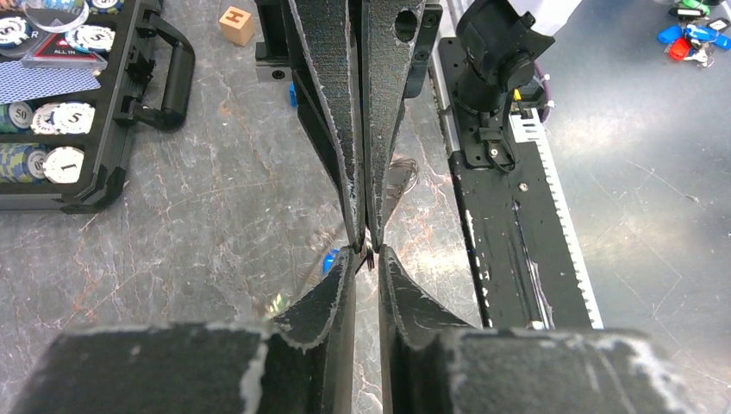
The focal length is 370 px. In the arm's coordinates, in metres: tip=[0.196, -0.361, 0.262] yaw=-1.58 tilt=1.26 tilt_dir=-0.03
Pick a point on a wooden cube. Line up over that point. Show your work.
Wooden cube: at (237, 21)
Spot straight below the gripper: (354, 315)
Gap right in the image ≈ -0.151 m
Gap up in the image ≈ 0.355 m
Image right, in the arm's axes = (cos(yaw), sin(yaw)) = (cos(-1.58), sin(-1.58)) = (-0.009, -1.000)
Image up, in the arm's axes = (-sin(yaw), cos(yaw)) = (1.000, -0.009)
Move = gap right × image right + gap up × image up = -0.151 × (-0.009, -1.000) + 0.355 × (1.000, -0.009) = (0.356, 0.148) m
Target = tip + move = (0.196, -0.361) + (0.356, 0.148) = (0.552, -0.213) m
Distance to move = √(0.356² + 0.148²) = 0.386 m
Lined up to begin with (within 0.02 m)? 0.386 ≥ 0.02, so no
